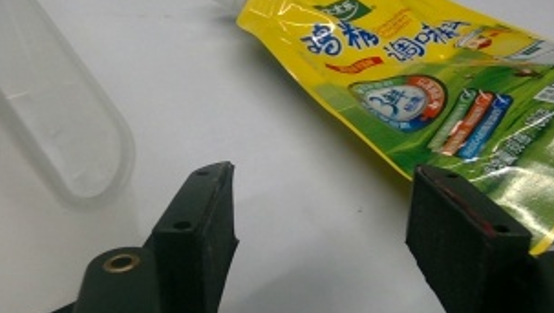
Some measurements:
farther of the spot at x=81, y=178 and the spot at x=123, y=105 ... spot at x=123, y=105
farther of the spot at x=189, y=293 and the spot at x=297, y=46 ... spot at x=297, y=46
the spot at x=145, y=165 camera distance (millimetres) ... 150
